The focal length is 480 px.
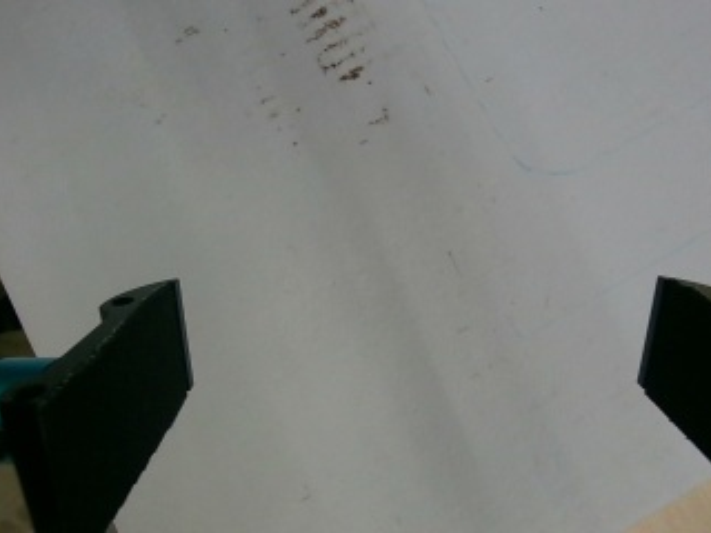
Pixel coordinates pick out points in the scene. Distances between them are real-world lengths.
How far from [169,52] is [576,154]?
0.26m

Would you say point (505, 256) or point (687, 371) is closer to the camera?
point (687, 371)

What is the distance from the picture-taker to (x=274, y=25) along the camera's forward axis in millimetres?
301

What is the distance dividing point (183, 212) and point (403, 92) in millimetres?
152

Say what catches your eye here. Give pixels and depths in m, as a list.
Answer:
- smudges [336, 52]: 0.300 m

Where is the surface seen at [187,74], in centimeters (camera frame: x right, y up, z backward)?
(-10.3, 11.8, -29.6)

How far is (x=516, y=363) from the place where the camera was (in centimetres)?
28.2

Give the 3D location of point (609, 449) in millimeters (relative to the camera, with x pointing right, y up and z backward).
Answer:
(148, -107, -278)

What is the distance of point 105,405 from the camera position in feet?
0.23

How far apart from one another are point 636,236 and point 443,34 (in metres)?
0.17

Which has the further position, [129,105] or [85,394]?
[129,105]

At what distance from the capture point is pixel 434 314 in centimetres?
28.4

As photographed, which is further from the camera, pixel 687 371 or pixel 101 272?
pixel 101 272

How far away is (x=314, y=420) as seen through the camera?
276mm

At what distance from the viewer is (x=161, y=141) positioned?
291mm

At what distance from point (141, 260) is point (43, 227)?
61mm

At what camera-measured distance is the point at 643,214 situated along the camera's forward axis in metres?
0.29

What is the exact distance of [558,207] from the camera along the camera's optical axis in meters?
0.29
